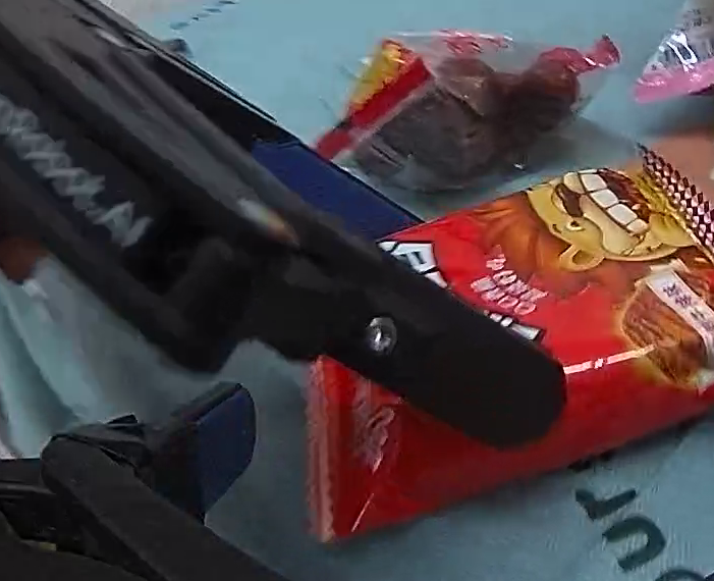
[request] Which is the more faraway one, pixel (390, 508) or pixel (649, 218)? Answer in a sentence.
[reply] That would be pixel (649, 218).
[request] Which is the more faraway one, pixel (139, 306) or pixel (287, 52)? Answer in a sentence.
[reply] That would be pixel (287, 52).
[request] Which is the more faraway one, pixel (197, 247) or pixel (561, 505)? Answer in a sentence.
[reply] That would be pixel (561, 505).
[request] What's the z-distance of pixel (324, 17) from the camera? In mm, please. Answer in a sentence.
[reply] It's roughly 427 millimeters from the lens.
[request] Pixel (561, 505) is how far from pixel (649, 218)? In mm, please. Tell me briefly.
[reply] roughly 74 millimeters
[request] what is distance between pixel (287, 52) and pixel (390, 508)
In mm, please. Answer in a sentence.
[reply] It comes to 310 millimeters.
